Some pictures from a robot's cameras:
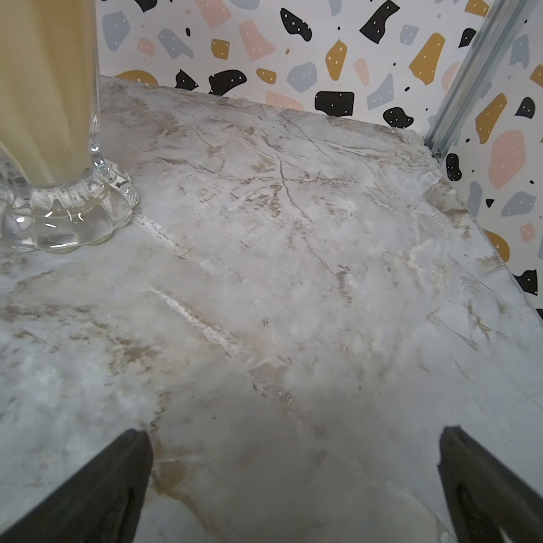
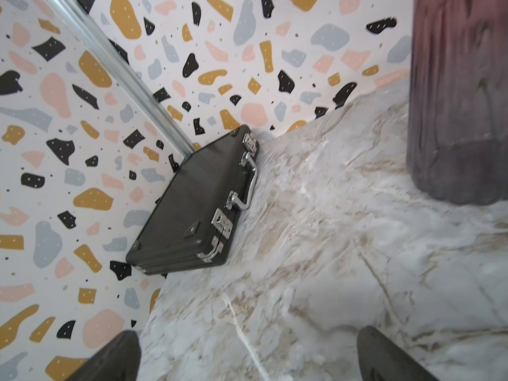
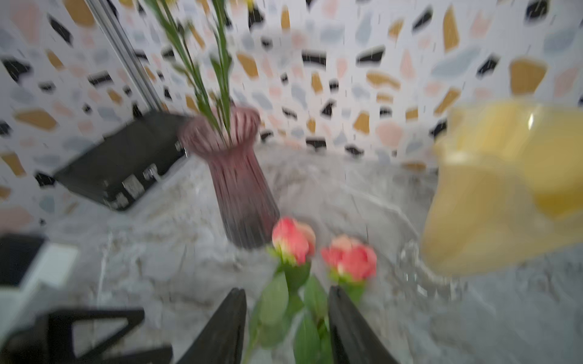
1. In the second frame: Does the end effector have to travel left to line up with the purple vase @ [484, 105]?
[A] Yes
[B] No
B
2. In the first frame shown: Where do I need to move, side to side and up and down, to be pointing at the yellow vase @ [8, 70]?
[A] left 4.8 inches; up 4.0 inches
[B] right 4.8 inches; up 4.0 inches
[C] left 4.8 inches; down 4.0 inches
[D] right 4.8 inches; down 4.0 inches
A
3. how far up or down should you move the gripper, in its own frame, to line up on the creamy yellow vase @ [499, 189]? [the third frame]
Up 0.7 inches
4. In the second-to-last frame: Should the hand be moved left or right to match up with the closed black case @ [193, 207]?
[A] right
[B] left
B
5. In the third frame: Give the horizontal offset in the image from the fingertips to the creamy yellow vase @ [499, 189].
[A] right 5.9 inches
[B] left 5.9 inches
A
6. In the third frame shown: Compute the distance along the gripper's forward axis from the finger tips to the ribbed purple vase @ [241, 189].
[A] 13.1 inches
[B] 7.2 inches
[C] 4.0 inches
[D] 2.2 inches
B
